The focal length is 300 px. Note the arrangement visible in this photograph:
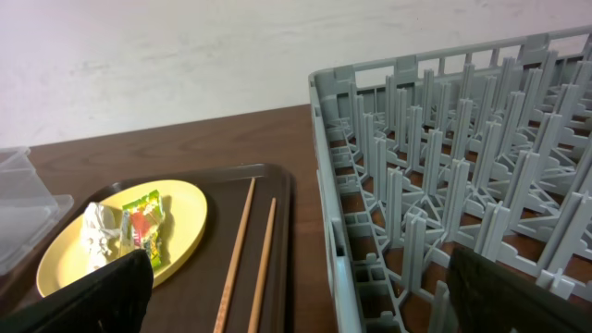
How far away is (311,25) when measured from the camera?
528 mm

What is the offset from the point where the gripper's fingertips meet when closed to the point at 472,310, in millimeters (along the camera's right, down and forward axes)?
(50, 6, -12)

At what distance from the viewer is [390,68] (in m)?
0.526

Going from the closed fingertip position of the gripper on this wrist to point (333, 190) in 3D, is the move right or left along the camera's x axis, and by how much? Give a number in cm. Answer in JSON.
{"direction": "right", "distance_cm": 3.0}

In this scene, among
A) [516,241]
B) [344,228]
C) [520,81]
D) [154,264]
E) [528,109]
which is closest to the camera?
[344,228]

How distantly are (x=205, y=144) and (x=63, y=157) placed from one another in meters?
0.308

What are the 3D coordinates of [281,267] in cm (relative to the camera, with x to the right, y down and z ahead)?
(-1.1, 9.8, 28.5)

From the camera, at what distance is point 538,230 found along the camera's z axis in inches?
10.29

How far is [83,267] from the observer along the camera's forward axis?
1.074 ft

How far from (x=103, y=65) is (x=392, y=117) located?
1.777ft

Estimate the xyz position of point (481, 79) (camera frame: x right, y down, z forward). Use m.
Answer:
(0.271, -0.124, 0.429)

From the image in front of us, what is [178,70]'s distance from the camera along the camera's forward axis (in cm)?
57.4

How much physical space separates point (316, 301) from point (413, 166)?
0.671ft

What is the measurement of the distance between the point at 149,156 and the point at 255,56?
0.265 meters

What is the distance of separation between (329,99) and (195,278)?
1.030 ft

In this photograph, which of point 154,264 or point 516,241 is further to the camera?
point 154,264

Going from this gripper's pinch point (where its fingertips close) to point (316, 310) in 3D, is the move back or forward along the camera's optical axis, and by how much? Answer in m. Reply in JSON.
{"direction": "forward", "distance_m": 0.156}

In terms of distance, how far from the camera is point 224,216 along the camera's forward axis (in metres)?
0.362

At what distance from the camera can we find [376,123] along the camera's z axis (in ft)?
1.505

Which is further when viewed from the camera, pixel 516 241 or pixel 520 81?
pixel 520 81

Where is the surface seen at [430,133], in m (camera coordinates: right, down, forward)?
(0.139, -0.032, 0.304)

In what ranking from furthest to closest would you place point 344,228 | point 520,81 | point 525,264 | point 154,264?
point 520,81 → point 154,264 → point 525,264 → point 344,228

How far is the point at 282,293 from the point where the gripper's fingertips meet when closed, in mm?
185

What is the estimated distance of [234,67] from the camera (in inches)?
22.39

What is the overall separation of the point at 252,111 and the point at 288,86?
0.091m

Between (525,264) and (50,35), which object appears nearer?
(525,264)

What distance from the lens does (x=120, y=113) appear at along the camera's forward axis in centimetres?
62.4
